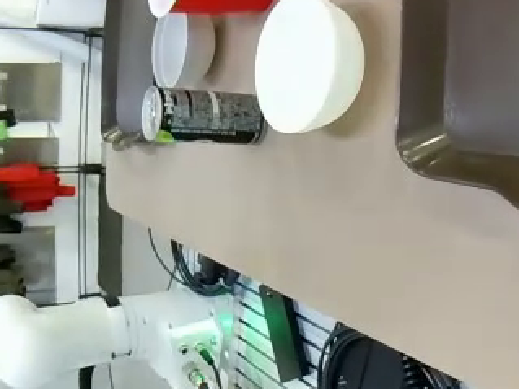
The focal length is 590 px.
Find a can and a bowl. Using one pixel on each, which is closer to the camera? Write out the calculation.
Can: pixel (178, 114), depth ≈ 52.0 cm
Bowl: pixel (311, 43), depth ≈ 41.5 cm
Comparison: 41.5 < 52.0
Answer: bowl
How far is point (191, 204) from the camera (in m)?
0.747
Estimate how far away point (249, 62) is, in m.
0.597
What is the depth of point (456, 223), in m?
0.379
